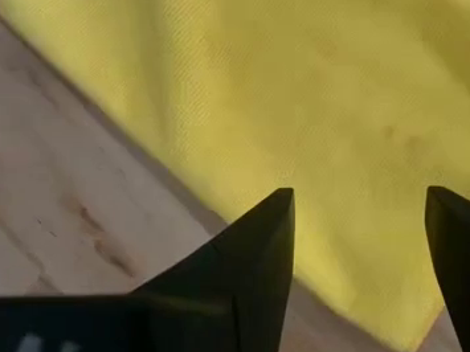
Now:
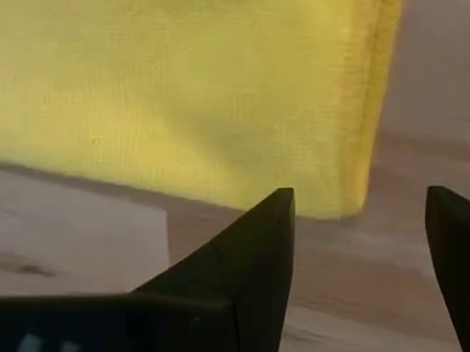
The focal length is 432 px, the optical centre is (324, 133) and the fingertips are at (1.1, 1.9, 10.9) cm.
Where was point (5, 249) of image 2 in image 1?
[116, 237]
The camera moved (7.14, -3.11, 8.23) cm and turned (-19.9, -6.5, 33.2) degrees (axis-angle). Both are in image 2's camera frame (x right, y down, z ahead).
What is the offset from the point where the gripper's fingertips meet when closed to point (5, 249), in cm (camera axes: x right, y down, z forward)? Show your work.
Same point in image 1: (116, 237)
Lens distortion: small
Corrected for the turn = (116, 237) rotated by (19.9, 6.5, -33.2) degrees = (222, 166)
Shift in x = 222 - 5 = 217 px
Pixels from centre = 222 - 324 = -102 px
Depth = (focal length * move right - pixels from centre * move ahead) / shift = (432 * 7.14 - (-102) * 8.23) / 217 = (3084.48 - (-839.46)) / 217 = 3923.94 / 217 = 18.1 cm
Right of the camera: about -13.6 cm
Down from the camera: about 5.0 cm
Offset = (right, down, depth) - fingertips = (-13.6, 5.0, 18.1) - (1.1, 1.9, 10.9) = (-14.7, 3.1, 7.2) cm
Would the fingertips close on that exact spot? no
